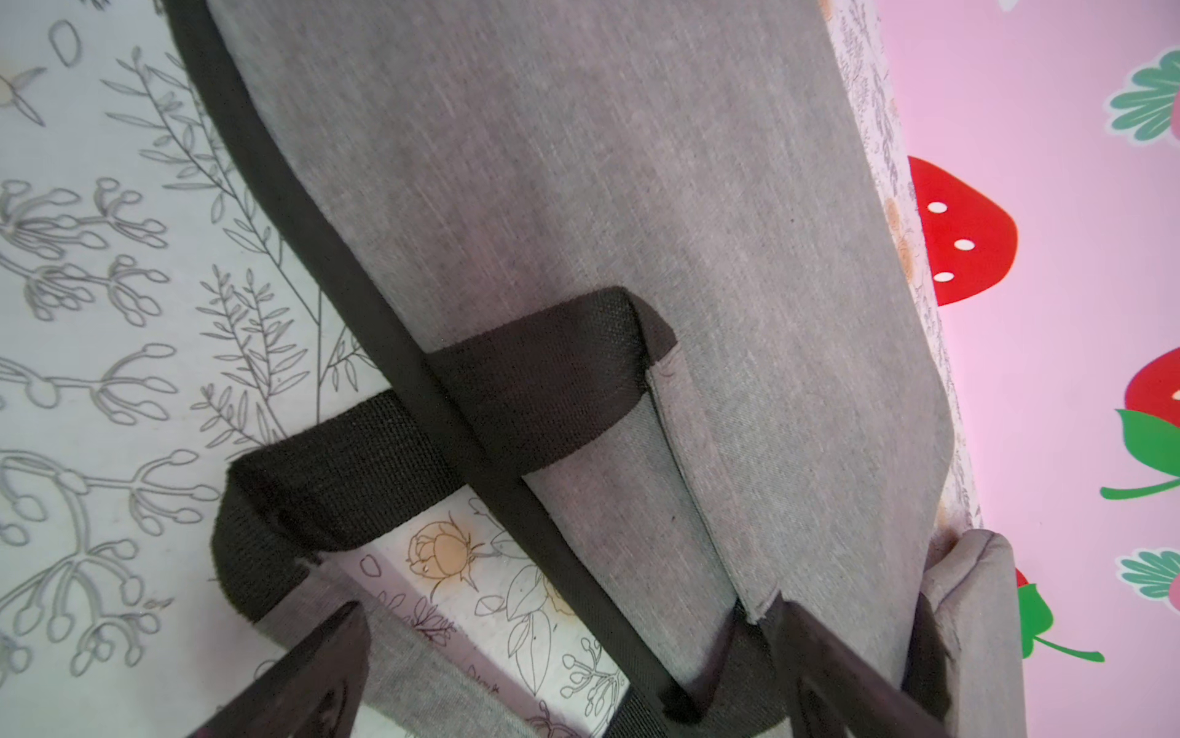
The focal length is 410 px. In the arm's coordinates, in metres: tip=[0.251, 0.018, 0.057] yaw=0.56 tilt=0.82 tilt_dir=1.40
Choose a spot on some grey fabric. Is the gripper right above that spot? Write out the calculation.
Grey fabric: at (420, 690)
Spot straight below the gripper: (488, 561)
Offset right in the picture: about -0.022 m
Offset up in the picture: about -0.028 m
Picture right, in the arm's axes = (cos(yaw), sin(yaw)) = (cos(0.56), sin(0.56)) = (0.847, 0.531)
Picture up, in the arm's axes = (-sin(yaw), cos(yaw)) = (-0.531, 0.847)
Move = offset right * picture right + offset up * picture up = -0.022 * (0.847, 0.531) + (-0.028) * (-0.531, 0.847) = (-0.004, -0.035) m
Goal = tip + move = (0.251, 0.018) + (-0.004, -0.035) = (0.247, -0.017) m
Length of the move = sqrt((-0.004)^2 + (-0.035)^2) = 0.035 m
Lined up (within 0.02 m)? 0.035 >= 0.02, so no
